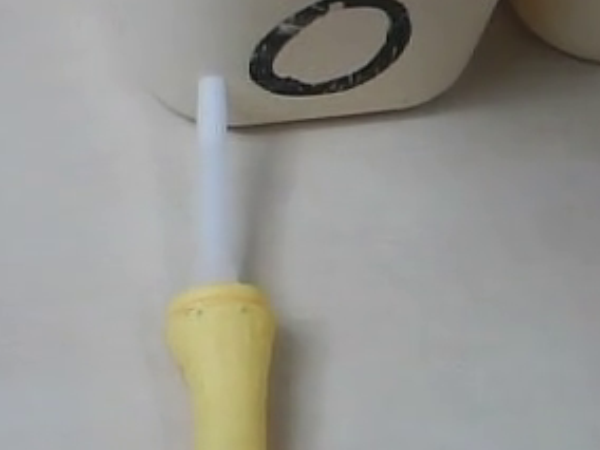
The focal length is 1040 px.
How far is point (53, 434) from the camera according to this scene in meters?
0.361

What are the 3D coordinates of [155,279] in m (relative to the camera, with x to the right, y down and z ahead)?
(-0.057, 0.022, 0.404)

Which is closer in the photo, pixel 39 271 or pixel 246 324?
pixel 246 324

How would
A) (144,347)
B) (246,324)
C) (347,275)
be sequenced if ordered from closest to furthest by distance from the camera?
(246,324) → (144,347) → (347,275)

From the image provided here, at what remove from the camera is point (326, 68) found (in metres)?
0.420

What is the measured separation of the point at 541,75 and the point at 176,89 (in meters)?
0.177

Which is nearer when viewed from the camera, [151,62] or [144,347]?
[144,347]

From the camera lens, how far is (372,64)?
1.396 ft

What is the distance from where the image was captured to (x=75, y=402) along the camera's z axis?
14.54 inches

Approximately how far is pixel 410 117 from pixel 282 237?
0.091 meters

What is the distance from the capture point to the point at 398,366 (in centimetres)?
39.6

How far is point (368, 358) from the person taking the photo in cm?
39.7

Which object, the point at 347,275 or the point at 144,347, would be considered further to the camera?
the point at 347,275

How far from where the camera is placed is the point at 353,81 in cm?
43.2

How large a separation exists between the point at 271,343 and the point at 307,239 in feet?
0.223

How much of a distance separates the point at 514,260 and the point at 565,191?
1.85 inches

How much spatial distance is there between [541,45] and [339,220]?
0.150 meters

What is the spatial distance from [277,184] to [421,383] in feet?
0.347

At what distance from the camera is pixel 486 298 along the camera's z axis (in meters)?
0.420

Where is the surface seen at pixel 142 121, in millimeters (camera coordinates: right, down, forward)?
(-68, -45, 450)

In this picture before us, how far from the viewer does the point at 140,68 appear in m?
0.448

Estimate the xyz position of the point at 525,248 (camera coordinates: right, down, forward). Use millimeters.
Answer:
(93, 10, 437)

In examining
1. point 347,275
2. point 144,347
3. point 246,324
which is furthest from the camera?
point 347,275
